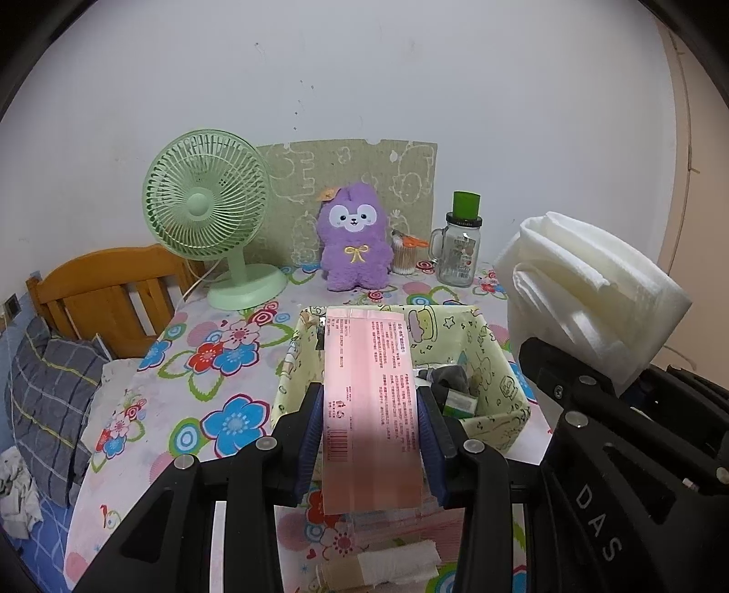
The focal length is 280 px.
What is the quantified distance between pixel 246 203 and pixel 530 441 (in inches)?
19.03

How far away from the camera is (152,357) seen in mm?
362

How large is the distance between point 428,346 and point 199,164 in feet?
1.299

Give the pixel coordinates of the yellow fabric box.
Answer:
(497, 361)

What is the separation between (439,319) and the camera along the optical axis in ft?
0.987

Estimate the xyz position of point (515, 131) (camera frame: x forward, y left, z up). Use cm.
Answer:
(48.7, -35.5, 44.7)

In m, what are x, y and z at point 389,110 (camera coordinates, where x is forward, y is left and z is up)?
(0.463, -0.046, 0.432)

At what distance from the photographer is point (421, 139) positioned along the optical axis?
0.504 meters

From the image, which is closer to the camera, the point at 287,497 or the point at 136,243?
the point at 287,497

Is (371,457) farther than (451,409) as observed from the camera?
No

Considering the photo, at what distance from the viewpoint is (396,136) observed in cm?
49.8

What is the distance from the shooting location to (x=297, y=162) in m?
0.510

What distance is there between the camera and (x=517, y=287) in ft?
0.303

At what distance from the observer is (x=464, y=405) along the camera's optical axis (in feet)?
0.767

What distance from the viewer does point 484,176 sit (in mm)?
554

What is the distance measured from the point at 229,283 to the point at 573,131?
3.098ft

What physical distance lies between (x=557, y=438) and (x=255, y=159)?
436 mm

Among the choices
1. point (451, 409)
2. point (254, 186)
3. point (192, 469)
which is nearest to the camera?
point (192, 469)

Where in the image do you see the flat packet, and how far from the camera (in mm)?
(372, 411), 107 mm
